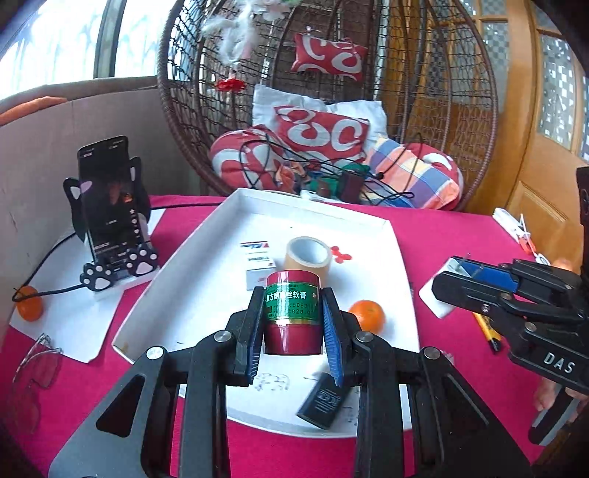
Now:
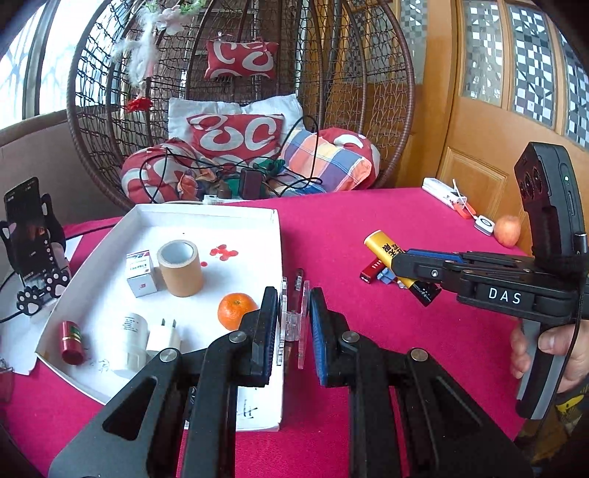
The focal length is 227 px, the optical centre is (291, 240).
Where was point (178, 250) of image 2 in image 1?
[311, 248]
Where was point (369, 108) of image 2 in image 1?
[452, 129]
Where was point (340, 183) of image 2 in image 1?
[428, 201]
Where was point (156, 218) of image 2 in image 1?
[261, 206]
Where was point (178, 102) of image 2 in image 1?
[264, 89]
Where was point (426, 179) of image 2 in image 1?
[497, 209]
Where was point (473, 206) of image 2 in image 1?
[535, 244]
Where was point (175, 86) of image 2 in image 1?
[260, 72]
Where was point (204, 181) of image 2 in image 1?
[297, 174]
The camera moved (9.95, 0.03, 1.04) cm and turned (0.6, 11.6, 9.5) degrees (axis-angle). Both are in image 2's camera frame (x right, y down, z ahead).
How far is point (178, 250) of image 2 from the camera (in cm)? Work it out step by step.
In image 1: (311, 248)
Lens distortion: too large to triangulate
Estimated depth ≈ 23.9 cm
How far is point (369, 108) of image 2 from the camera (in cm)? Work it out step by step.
In image 1: (452, 129)
Lens distortion: too large to triangulate
Estimated depth ≈ 69.1 cm
